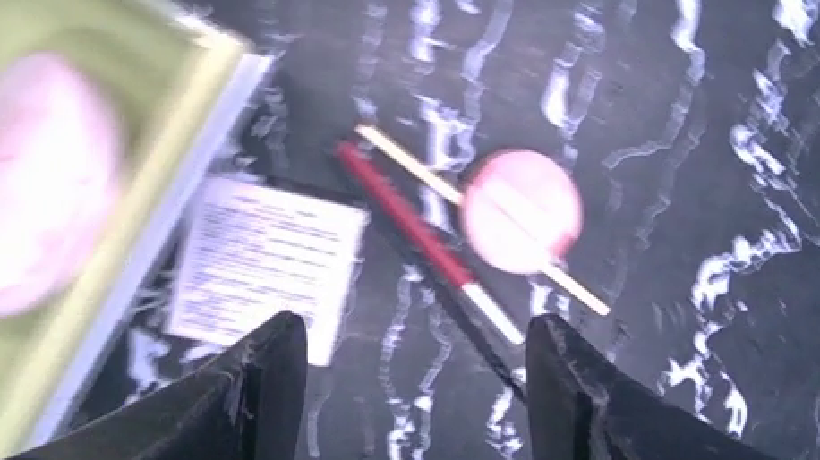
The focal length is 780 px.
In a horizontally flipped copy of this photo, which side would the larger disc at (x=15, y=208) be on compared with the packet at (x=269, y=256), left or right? Right.
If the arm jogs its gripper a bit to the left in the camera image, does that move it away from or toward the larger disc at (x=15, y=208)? Toward.
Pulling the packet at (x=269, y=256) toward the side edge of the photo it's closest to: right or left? Left.
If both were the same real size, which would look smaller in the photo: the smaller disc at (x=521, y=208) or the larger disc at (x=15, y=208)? The smaller disc.
